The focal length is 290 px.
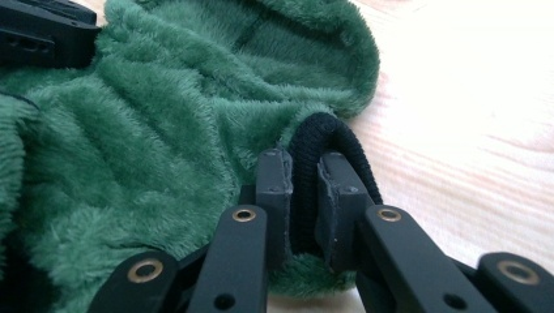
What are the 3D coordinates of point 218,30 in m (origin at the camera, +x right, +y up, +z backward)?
(-0.031, 0.067, -0.150)

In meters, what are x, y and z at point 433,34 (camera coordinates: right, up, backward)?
(0.084, 0.065, -0.151)

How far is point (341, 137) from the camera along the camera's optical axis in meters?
0.089

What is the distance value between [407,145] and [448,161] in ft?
0.056

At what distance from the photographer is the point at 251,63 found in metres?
0.140

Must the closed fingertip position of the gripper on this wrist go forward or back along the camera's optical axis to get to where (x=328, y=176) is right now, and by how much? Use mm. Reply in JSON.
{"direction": "back", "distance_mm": 34}

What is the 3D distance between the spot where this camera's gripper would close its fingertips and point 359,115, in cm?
4.0

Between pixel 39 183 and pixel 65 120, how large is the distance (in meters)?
0.024

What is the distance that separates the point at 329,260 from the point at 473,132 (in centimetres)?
9.3

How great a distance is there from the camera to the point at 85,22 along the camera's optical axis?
14.1 cm

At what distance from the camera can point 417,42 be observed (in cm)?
14.8

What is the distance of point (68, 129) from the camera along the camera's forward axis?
97 mm

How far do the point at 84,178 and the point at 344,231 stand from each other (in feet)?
0.275

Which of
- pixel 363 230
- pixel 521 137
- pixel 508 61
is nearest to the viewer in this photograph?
pixel 363 230

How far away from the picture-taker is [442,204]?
107mm

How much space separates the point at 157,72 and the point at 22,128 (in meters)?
0.052

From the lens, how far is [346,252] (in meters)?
0.072

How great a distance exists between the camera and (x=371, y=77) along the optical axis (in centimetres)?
10.9

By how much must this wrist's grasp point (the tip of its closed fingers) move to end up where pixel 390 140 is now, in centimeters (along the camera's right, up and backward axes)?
(4.0, 1.3, -0.9)

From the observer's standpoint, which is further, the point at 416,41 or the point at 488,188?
the point at 416,41

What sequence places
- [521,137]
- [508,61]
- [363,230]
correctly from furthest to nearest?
[508,61] > [521,137] > [363,230]

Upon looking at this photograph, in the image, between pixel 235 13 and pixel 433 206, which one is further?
pixel 235 13

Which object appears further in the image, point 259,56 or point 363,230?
point 259,56

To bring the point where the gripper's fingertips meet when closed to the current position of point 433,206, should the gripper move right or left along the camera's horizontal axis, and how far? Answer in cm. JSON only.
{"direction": "right", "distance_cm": 5.0}

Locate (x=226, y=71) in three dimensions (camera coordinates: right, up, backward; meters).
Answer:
(-0.019, 0.032, -0.108)

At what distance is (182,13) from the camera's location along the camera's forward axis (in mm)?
152

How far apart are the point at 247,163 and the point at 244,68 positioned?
40mm
